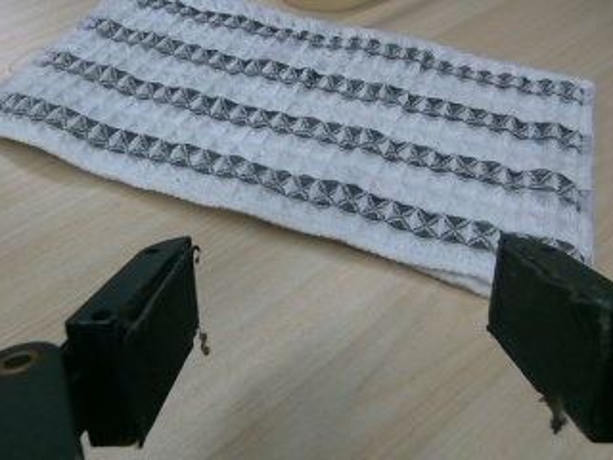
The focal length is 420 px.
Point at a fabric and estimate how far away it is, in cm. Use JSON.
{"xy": [395, 144], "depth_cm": 18.2}
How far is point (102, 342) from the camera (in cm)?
6.3
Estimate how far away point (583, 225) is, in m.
0.163
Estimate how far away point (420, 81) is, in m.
0.209
